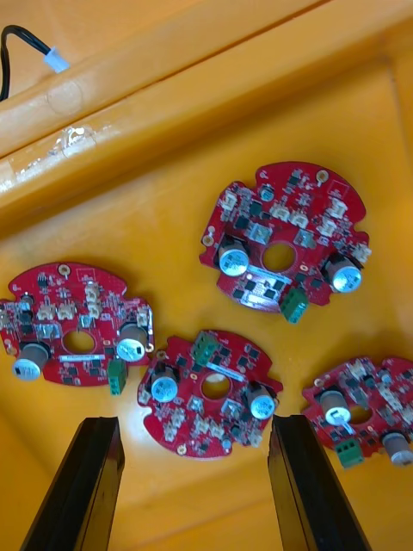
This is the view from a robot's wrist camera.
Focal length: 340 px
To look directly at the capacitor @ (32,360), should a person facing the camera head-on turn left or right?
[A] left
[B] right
B
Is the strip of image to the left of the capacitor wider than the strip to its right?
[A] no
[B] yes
A
